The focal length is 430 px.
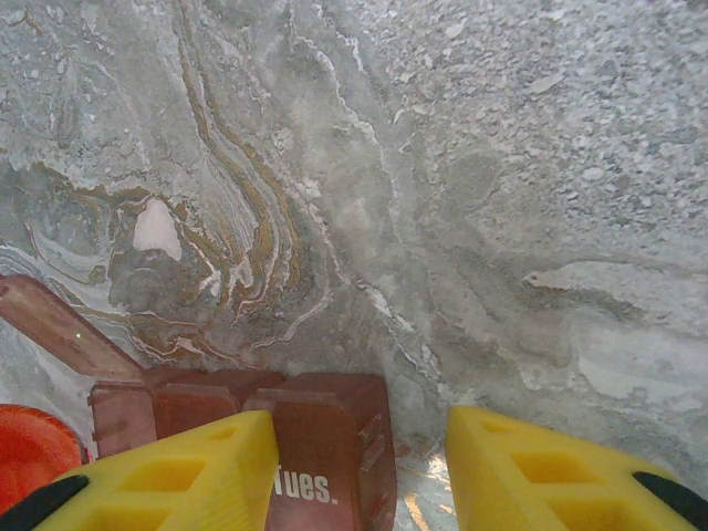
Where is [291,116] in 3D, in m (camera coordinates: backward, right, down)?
(-0.112, -0.017, -0.039)

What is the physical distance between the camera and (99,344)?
0.121m

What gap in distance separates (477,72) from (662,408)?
0.252 feet

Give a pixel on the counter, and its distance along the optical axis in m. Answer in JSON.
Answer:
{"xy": [498, 166], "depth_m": 0.091}

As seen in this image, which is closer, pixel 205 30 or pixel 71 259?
pixel 205 30

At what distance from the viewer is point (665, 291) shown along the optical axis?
0.263 ft

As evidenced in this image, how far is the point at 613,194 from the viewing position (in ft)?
0.271

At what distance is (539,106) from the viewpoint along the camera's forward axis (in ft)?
0.285

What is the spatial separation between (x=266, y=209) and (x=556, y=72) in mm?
76

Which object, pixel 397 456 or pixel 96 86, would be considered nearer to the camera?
pixel 397 456

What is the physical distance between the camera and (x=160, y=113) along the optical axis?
0.131 meters

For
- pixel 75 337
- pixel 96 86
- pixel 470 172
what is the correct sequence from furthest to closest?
pixel 96 86, pixel 75 337, pixel 470 172

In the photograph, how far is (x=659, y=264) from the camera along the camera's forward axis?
8.0 cm

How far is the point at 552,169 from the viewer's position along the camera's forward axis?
8.7 centimetres

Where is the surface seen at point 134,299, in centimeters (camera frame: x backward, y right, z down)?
(-14.2, -7.3, 1.1)

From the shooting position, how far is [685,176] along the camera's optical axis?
0.078m

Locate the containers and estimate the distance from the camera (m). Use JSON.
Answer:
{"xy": [332, 431], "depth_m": 0.088}

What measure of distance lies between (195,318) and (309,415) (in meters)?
0.059

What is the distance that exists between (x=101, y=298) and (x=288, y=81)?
10.0cm
